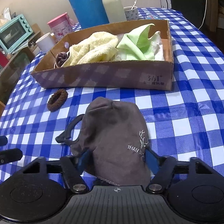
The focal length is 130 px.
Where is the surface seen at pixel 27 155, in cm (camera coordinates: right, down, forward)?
(-18.9, 9.4, 22.9)

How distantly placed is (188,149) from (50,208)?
0.585ft

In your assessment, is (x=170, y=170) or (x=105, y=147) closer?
(x=170, y=170)

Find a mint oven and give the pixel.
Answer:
(13, 35)

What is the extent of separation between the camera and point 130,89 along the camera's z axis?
0.241 metres

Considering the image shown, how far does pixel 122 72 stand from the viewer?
0.694ft

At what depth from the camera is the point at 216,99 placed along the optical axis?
17.7 centimetres

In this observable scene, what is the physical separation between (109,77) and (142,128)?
12.1 centimetres

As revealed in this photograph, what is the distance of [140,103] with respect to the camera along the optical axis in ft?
0.719

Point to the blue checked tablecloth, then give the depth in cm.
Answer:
[194, 120], 17.2 cm

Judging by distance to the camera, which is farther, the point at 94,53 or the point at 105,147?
the point at 94,53

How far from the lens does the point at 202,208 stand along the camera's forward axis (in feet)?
0.105

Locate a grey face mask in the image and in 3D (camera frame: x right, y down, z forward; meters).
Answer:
[114,130], at (0.003, 0.023, 0.155)

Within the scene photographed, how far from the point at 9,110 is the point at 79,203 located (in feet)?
1.618

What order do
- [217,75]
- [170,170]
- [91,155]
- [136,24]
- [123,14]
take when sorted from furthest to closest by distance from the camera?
1. [123,14]
2. [136,24]
3. [217,75]
4. [91,155]
5. [170,170]

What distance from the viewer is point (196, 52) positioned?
10.03 inches

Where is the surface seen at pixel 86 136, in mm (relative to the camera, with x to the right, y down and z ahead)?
(-34, 33, 168)

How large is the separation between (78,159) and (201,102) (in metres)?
0.209

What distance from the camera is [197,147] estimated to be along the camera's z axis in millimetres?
151

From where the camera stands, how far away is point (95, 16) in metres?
0.393
